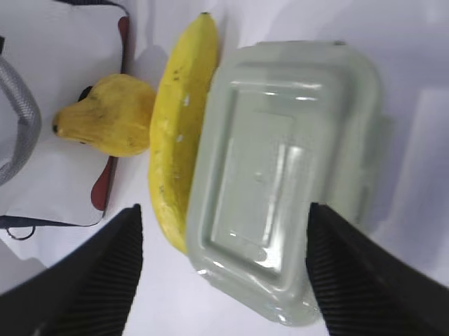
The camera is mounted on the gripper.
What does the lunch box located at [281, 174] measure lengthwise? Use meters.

about 0.142 meters

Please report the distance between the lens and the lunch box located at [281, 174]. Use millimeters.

about 173 millimeters

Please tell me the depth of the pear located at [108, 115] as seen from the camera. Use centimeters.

about 28.1 centimeters

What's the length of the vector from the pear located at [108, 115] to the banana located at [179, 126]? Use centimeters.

about 6.2 centimeters

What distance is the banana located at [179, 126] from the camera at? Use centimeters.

about 26.5 centimeters

